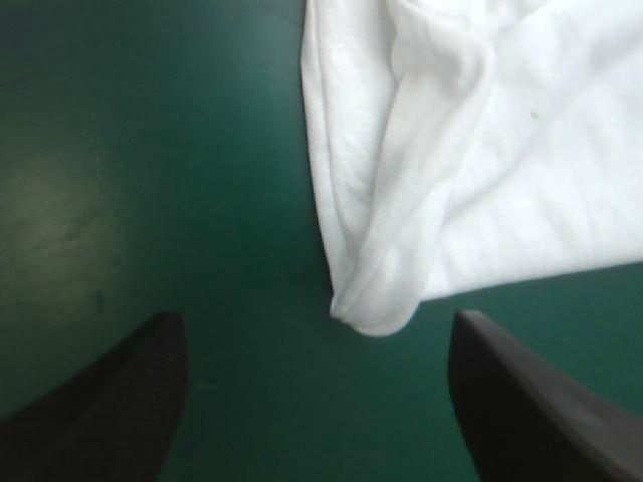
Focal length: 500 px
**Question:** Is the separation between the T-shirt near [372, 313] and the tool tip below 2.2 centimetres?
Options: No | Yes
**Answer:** No

